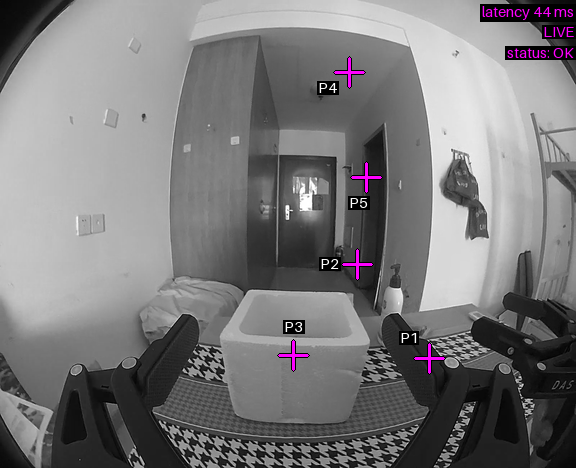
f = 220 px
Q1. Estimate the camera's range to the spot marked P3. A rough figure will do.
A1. about 0.2m

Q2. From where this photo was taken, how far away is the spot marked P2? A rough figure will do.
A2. about 3.0m

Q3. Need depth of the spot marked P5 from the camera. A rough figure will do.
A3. about 2.7m

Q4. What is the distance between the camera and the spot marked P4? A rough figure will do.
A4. about 1.7m

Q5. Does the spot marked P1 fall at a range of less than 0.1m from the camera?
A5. yes

